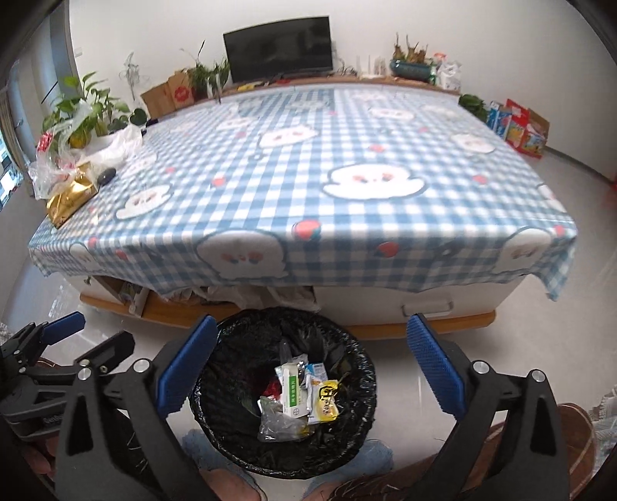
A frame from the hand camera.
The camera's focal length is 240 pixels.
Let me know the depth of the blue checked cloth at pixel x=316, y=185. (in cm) 26 cm
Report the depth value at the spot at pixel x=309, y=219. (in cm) 23 cm
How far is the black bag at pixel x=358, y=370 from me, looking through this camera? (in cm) 31 cm
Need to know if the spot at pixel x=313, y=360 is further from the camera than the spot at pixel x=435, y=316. yes
